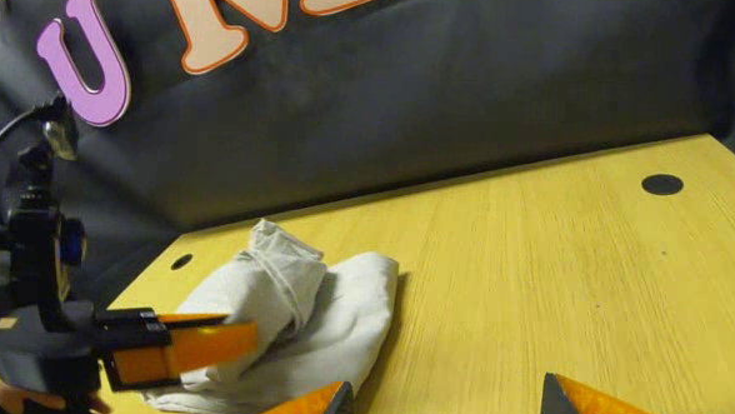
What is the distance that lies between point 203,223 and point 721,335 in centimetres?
93.5

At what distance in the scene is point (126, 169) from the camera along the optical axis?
2.436 feet

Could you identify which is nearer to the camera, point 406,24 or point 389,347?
point 389,347

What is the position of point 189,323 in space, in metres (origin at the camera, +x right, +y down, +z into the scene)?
(-0.138, 0.096, 0.270)

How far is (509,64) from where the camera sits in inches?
19.48

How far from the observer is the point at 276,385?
1.046 ft

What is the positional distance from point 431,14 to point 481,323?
445mm

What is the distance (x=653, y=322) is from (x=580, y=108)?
38.2 cm

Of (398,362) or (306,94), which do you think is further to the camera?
(306,94)

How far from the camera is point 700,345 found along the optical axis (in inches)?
7.89

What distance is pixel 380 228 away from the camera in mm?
588

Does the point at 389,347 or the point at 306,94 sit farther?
the point at 306,94

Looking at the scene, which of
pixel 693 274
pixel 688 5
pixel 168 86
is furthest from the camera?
pixel 168 86

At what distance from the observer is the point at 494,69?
0.505 metres

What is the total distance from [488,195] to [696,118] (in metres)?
0.378

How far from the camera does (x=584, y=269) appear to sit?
0.337 metres

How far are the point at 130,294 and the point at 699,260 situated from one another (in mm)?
1011

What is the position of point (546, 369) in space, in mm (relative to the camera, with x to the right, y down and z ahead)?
(131, 140, 257)

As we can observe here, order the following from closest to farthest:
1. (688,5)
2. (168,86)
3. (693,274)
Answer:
(693,274) → (688,5) → (168,86)

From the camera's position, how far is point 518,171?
57.7 cm

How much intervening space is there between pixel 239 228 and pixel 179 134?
26.9cm

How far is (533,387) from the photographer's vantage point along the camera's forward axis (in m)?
0.248

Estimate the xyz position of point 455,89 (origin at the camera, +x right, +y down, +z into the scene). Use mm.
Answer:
(120, -191, 536)
